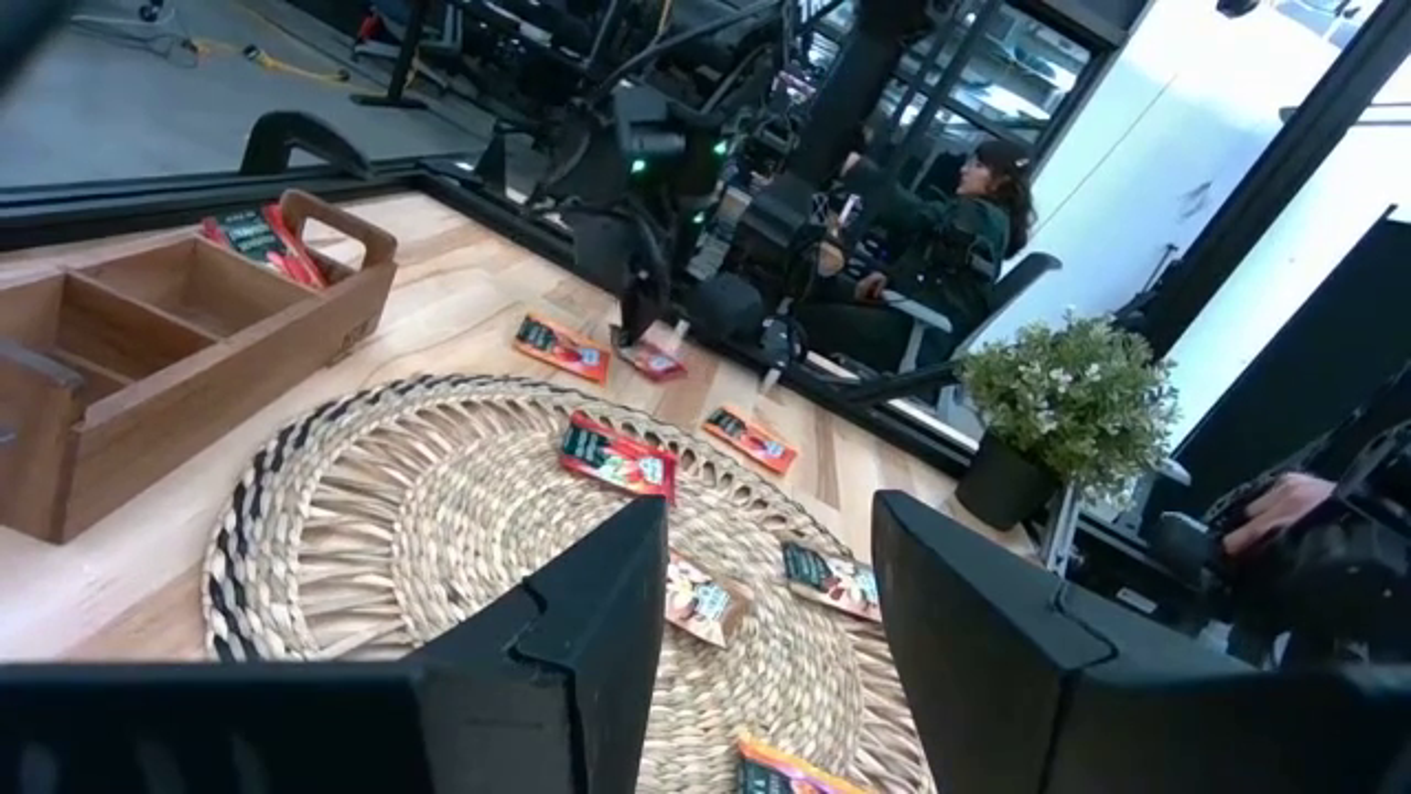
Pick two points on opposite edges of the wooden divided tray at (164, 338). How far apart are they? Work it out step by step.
Actual span ≈ 8.5 cm
Edges: (115, 259), (229, 429)
Span in pixels = sqrt((229 - 115)^2 + (429 - 259)^2) = 205 px
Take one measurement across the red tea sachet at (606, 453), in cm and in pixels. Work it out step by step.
Actual span ≈ 7.4 cm
Edges: (564, 436), (673, 480)
Span in pixels = sqrt((673 - 564)^2 + (480 - 436)^2) = 118 px
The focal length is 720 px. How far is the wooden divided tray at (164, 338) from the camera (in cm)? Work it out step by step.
Distance = focal length * actual span / span in pixels = 720 * 8.5 / 205 = 29.9 cm
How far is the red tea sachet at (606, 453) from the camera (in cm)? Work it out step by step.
Distance = focal length * actual span / span in pixels = 720 * 7.4 / 118 = 45.2 cm
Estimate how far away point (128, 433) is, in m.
0.247
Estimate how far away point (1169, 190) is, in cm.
353.5
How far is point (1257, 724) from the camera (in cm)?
4.1
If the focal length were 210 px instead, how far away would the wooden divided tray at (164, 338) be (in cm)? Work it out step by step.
Distance = focal length * actual span / span in pixels = 210 * 8.5 / 205 = 8.7 cm
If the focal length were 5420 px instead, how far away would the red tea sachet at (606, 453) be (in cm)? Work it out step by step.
Distance = focal length * actual span / span in pixels = 5420 * 7.4 / 118 = 339.9 cm
